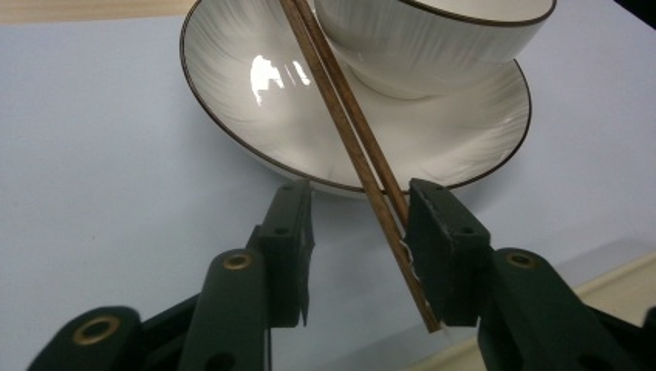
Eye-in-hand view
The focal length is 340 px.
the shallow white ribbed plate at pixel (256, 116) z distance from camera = 7 in
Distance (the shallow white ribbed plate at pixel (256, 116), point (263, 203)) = 2 in
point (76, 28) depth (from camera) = 8 in
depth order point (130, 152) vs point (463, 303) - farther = point (130, 152)
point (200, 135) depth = 6 in
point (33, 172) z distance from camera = 6 in
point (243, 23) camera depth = 8 in
